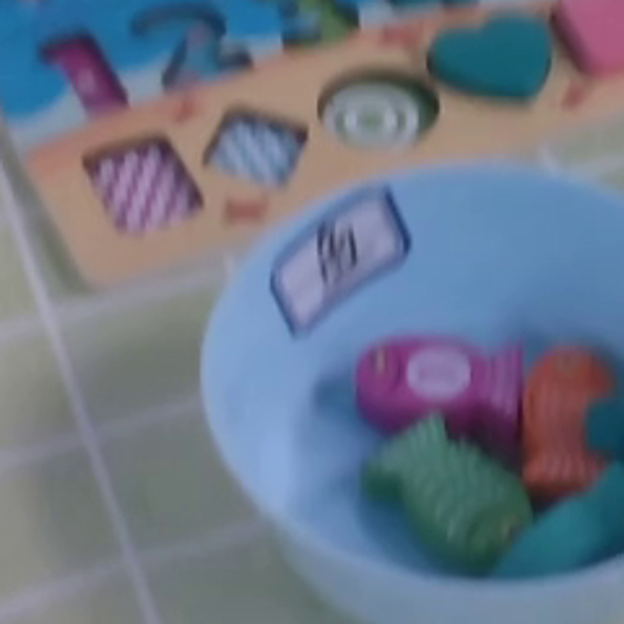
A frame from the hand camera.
- In a frame centered on the orange fish at 570,380 with image x pointing right, is the x coordinate of the green fish at 466,505 positive or negative?
= negative
- Which is safer from a crop that removes the top part of the photo, the green fish at 466,505 or the orange fish at 570,380?
= the green fish
